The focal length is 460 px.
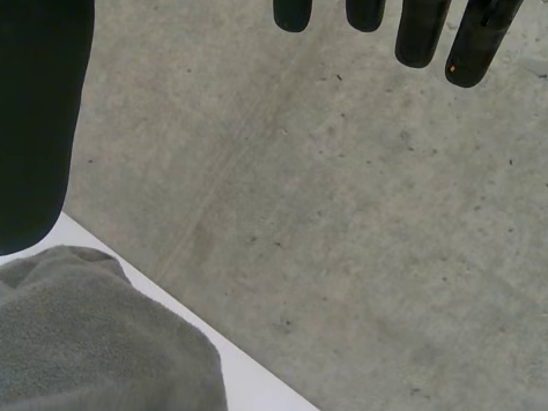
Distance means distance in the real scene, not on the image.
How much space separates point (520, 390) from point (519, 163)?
0.31 metres

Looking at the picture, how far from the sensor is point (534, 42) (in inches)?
23.66

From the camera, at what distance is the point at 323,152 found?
67.3cm

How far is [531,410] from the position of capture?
0.61 metres

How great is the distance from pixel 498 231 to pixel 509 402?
0.23 m

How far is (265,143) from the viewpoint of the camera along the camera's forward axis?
0.69m

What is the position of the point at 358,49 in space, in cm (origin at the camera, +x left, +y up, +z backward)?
(-12.5, 23.0, -65.8)

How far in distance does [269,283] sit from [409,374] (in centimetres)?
23.8

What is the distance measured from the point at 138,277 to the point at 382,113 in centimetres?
45.3

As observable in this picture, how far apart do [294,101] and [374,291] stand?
30.5 centimetres

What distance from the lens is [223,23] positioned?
706mm

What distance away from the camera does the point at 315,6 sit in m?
0.67

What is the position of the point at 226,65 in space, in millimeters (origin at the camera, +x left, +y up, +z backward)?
(75, 220, -707)

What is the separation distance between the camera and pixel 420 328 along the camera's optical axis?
64.6cm

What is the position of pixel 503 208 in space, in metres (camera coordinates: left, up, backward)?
(-0.312, -0.004, -0.616)

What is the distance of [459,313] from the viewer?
0.63 meters

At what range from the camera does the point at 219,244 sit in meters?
0.72

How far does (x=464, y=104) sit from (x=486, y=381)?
0.38m
